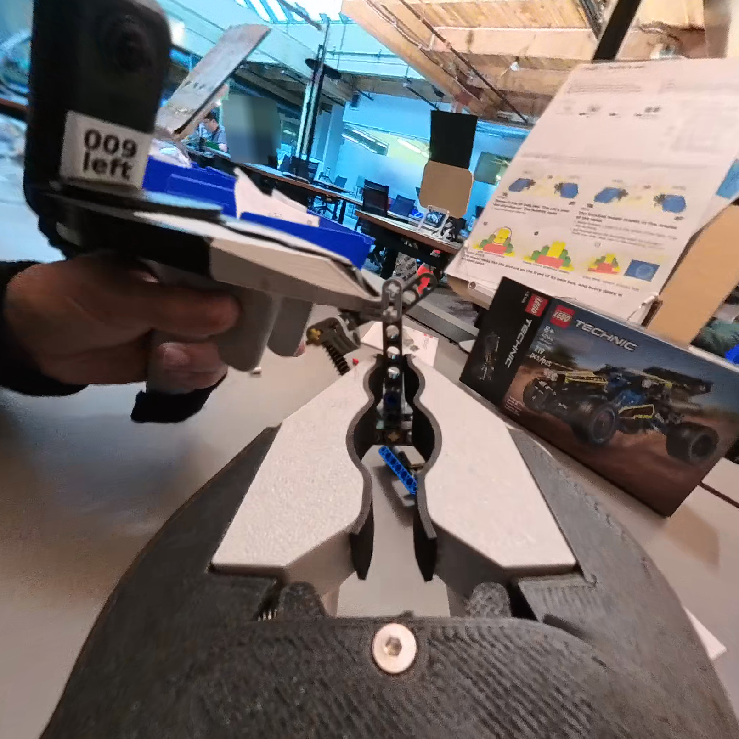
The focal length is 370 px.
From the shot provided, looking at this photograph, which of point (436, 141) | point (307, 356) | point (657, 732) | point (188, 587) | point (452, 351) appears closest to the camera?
point (657, 732)

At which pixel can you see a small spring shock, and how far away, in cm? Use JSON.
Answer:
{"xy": [332, 350], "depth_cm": 16.5}

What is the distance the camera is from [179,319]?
0.556 feet

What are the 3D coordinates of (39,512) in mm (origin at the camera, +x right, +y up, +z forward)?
(-154, -68, 181)

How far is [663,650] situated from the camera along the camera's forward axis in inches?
1.88

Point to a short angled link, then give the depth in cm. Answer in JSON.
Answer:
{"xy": [414, 285], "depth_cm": 13.7}

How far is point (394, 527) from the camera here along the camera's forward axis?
228 mm

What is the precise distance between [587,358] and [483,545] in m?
0.36

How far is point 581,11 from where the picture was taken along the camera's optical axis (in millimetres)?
4306

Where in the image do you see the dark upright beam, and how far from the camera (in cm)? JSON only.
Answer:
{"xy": [391, 331], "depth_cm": 12.9}

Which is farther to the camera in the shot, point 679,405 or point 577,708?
point 679,405

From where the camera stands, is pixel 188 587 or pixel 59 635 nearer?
pixel 188 587

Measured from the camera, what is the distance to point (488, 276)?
21.72 inches

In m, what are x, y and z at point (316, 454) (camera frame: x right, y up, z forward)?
(-0.012, -0.020, 0.086)

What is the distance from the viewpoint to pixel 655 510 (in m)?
0.33

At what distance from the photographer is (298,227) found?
0.59 meters

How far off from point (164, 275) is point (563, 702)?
19.2 cm

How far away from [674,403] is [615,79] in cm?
56.2

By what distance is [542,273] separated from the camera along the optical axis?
0.51 metres

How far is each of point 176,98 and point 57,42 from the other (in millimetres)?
1491
